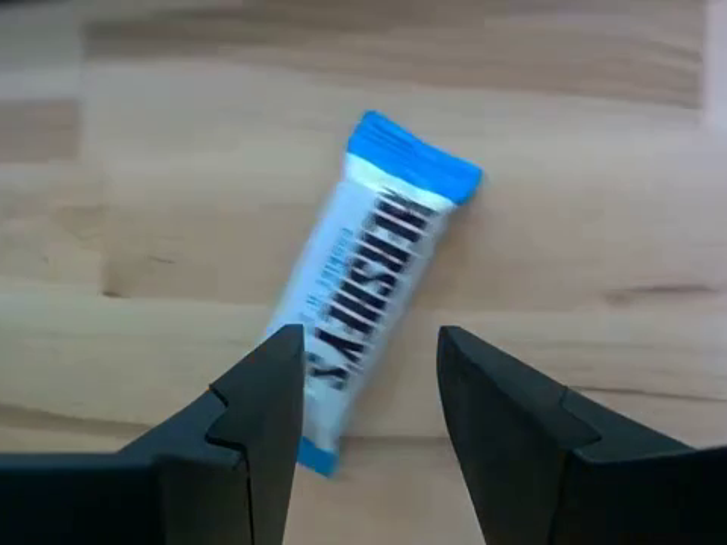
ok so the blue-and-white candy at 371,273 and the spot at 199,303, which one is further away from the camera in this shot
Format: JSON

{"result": "spot at 199,303"}

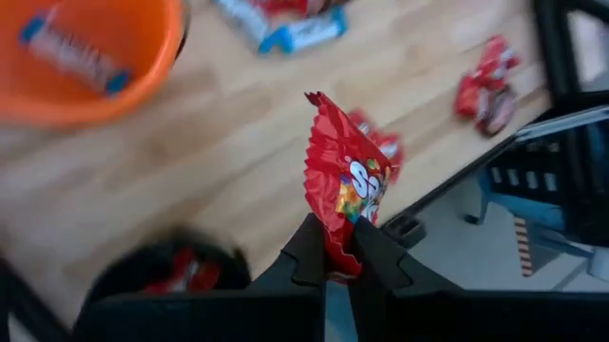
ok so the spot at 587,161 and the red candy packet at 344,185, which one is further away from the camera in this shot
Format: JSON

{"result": "spot at 587,161"}

